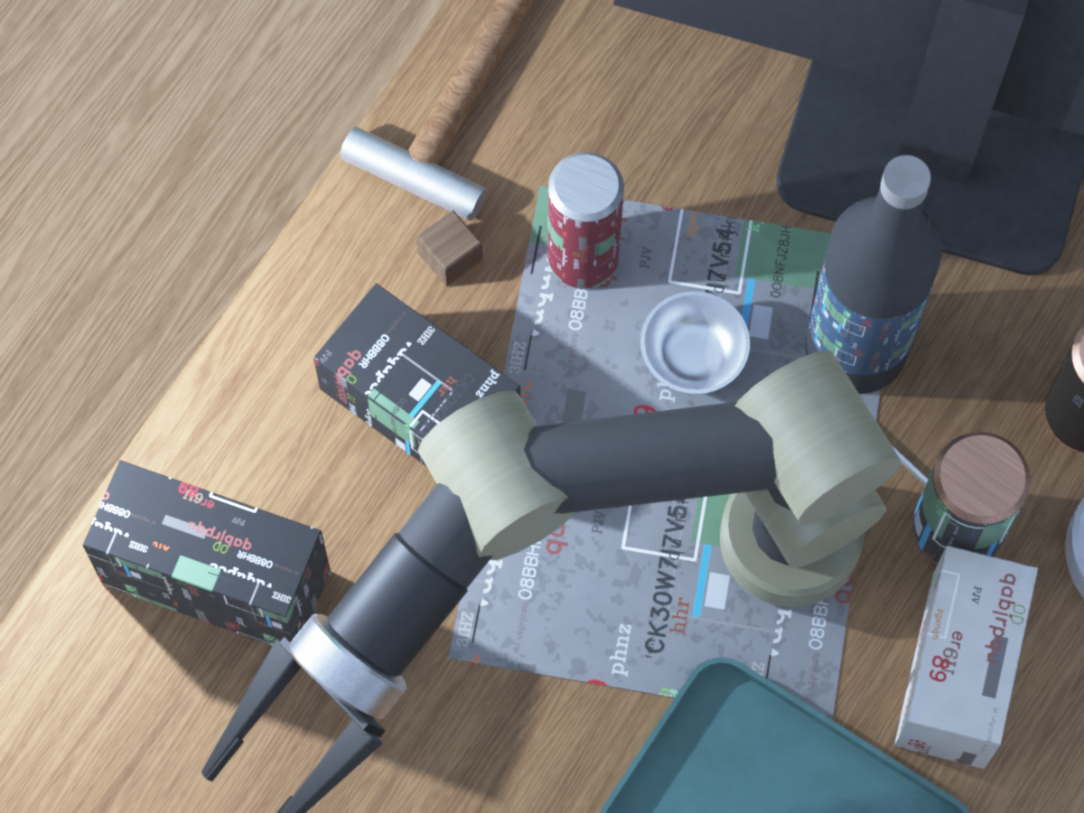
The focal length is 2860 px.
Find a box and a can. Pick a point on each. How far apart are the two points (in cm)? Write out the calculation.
Box: pixel (207, 555), depth ≈ 194.6 cm
Can: pixel (971, 496), depth ≈ 193.8 cm
Gap across the image ≈ 52.0 cm
Depth gap = 194.6 - 193.8 = 0.8 cm
Straight-line distance = sqrt(gap across the image^2 + depth gap^2) = sqrt(52.0^2 + 0.8^2) = 52.0 cm
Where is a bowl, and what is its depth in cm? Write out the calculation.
Position in the image: (695, 342)
Edge pixels: (657, 305), (732, 379)
Size in the image = sqrt((732 - 657)^2 + (379 - 305)^2) = 105 px
Real size ≈ 7.7 cm
Distance = focal length * real size / size in the image = 2860 * 7.7 / 105 = 209.7 cm
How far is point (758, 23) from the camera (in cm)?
206.1
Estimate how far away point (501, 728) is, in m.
2.007
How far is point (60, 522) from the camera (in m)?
2.714
